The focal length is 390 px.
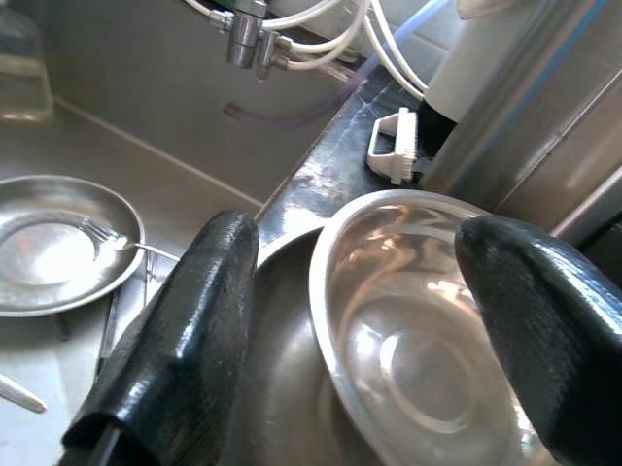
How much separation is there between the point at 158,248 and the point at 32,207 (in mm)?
145

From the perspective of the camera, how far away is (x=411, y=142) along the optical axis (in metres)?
0.273

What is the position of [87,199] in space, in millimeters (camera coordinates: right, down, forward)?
(-263, -29, 457)

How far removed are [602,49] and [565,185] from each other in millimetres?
68

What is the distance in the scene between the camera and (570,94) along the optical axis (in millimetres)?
195

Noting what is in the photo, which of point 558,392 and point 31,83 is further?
point 31,83

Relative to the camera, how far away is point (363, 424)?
9.8 centimetres

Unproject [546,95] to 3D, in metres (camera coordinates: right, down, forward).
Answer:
(0.124, -0.067, 0.202)

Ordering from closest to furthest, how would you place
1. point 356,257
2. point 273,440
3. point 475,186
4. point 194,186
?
point 273,440 < point 356,257 < point 475,186 < point 194,186

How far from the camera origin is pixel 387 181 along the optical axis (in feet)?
0.913

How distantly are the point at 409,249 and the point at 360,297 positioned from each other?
3.2cm

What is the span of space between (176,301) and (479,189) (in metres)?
0.219

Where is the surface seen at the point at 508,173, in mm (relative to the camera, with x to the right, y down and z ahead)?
(115, -29, 224)

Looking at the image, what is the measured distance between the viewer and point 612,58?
7.09 inches

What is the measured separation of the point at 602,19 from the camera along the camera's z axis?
17.9cm

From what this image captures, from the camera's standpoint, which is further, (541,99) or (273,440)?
(541,99)

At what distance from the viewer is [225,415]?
0.214 feet

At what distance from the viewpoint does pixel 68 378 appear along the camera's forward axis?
34.2 cm

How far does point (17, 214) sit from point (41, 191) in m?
0.036

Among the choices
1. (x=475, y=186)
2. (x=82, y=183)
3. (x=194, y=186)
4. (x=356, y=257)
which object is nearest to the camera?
(x=356, y=257)

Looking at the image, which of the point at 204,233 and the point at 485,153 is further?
the point at 485,153

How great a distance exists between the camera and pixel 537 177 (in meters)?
0.216

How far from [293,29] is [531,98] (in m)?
0.285
